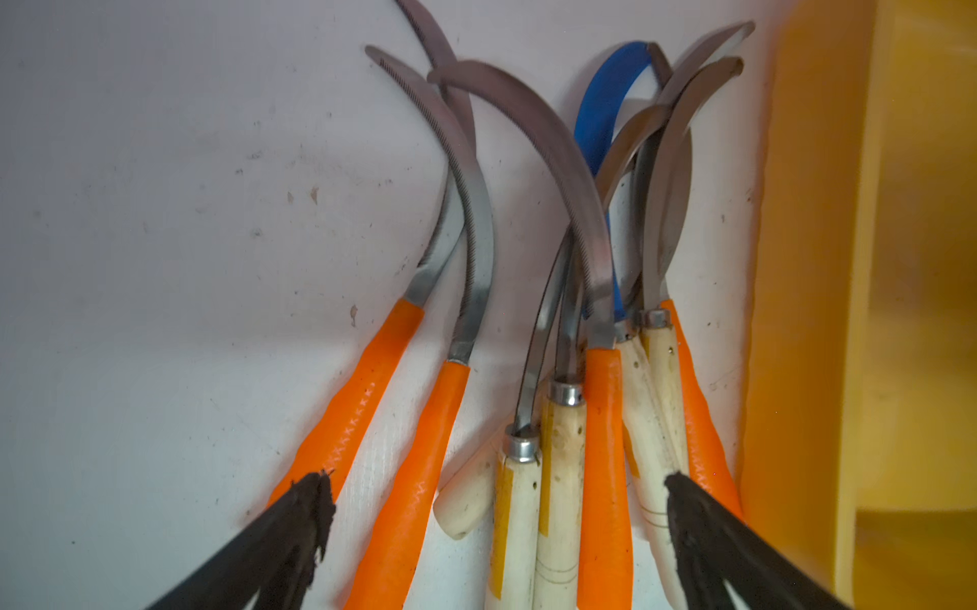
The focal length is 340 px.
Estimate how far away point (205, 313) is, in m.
0.177
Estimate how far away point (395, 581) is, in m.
0.168
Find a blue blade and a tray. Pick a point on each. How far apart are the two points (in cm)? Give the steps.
Blue blade: pixel (609, 95), depth ≈ 19.2 cm
Tray: pixel (799, 407), depth ≈ 16.5 cm
Difference across the image ≈ 17.7 cm
Depth difference = 19.2 − 16.5 = 2.7 cm
Total distance = √(difference across the image² + depth difference²) = √(17.7² + 2.7²) = 17.9 cm
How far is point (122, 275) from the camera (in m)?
0.173
